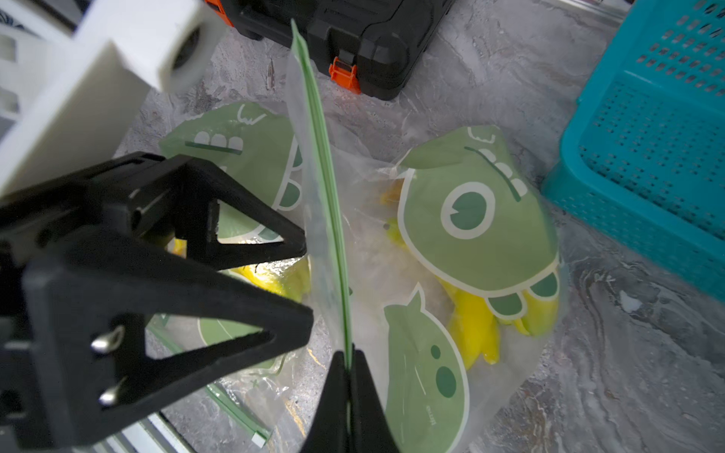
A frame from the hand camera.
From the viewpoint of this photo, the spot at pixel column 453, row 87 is 14.0 inches away.
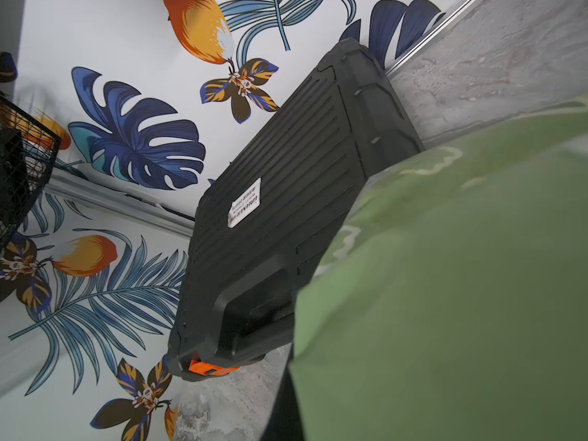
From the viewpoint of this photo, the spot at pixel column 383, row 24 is 12.4 inches away.
